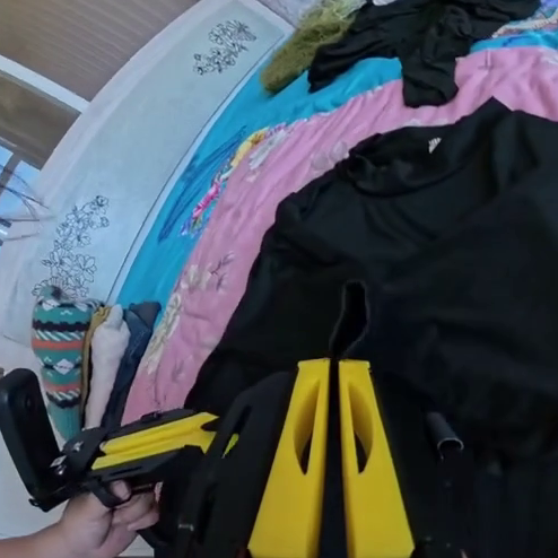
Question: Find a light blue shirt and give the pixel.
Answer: No light blue shirt in this image

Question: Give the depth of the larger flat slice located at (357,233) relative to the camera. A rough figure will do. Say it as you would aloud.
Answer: Not found

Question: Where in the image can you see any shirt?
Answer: (487,259)

